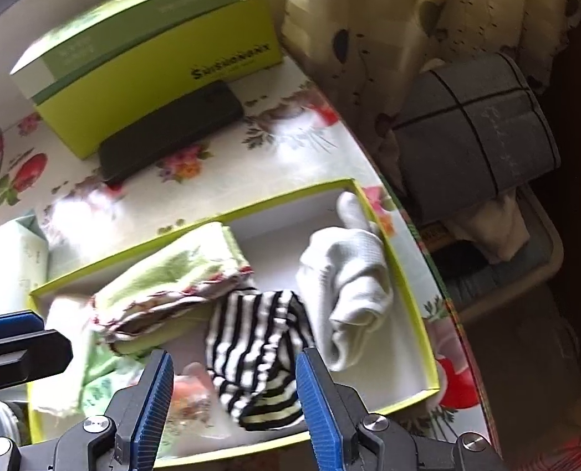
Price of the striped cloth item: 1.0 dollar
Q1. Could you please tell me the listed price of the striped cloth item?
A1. 1.0 dollar

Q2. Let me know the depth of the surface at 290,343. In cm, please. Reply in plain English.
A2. About 19.7 cm from the camera.

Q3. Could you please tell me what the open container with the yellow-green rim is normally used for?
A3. It is normally used for holding and storing things.

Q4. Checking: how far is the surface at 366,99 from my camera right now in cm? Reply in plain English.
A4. It's about 41.9 cm away.

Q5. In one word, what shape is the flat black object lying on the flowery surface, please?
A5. Rectangular

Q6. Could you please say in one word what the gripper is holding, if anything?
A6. Nothing

